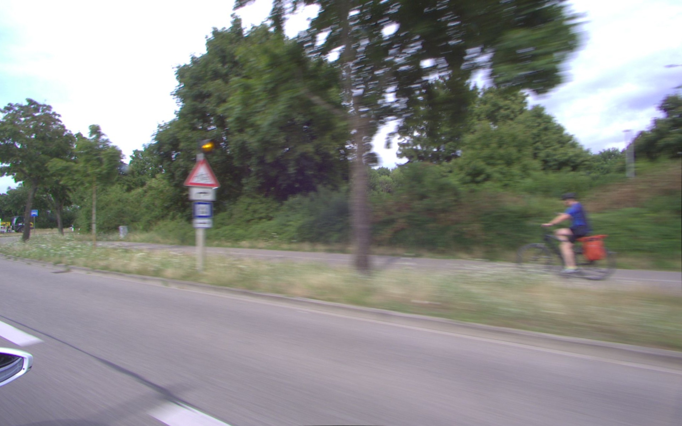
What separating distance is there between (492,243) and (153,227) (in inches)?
935

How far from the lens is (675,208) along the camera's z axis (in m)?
9.35

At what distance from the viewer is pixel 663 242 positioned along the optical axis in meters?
9.04

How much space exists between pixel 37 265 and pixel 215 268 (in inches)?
355

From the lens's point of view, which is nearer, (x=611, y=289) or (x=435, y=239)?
(x=611, y=289)

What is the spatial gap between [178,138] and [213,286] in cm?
1330

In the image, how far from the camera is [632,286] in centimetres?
591

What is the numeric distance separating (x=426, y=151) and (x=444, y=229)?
25.9 metres

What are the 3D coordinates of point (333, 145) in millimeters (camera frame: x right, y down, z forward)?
(-405, -3597, 17632)

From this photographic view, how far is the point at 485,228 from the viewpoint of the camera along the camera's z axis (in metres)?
11.7

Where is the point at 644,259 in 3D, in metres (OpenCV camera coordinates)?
(7.95, 1.00, 9.16)

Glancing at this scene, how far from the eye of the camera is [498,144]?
2422 cm

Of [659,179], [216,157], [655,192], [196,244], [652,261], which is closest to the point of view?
[652,261]

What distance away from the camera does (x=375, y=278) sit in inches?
257

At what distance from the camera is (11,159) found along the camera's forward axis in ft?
65.0

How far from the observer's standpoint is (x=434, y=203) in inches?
529

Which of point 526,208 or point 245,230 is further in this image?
point 245,230

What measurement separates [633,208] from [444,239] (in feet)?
17.7

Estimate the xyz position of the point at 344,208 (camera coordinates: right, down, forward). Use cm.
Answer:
(15, -47, 1566)

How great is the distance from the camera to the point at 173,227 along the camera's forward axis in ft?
78.5

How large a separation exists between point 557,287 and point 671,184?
22.9ft

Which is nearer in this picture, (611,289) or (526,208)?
(611,289)

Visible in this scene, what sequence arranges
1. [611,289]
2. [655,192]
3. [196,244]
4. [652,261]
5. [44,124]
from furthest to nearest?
1. [44,124]
2. [196,244]
3. [655,192]
4. [652,261]
5. [611,289]
